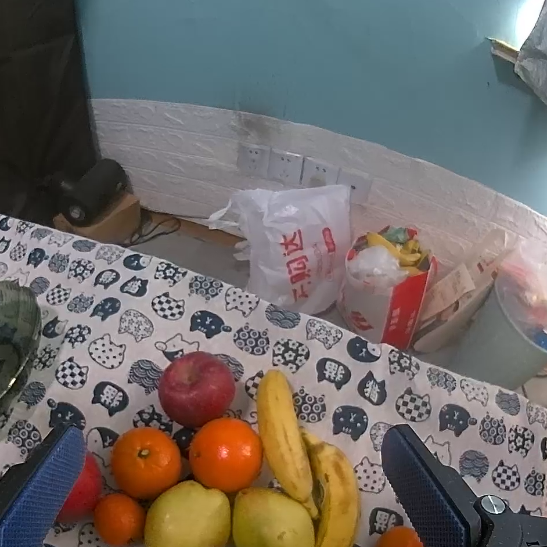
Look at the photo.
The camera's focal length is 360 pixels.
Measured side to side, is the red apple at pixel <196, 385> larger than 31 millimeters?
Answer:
Yep.
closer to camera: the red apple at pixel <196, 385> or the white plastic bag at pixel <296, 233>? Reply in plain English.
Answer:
The red apple, I think.
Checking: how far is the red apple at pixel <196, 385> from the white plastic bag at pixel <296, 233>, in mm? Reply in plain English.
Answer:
It's about 548 millimeters.
